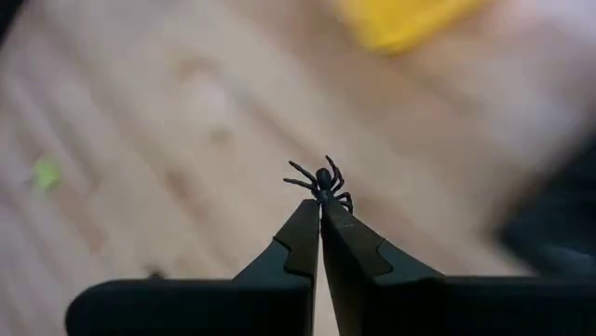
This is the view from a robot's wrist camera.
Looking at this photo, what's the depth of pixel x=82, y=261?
34.3 cm
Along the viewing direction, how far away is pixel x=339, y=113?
24.7 cm
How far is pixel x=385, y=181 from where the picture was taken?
23.2 cm
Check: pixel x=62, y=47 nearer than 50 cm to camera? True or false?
True
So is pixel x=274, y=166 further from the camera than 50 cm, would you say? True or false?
False
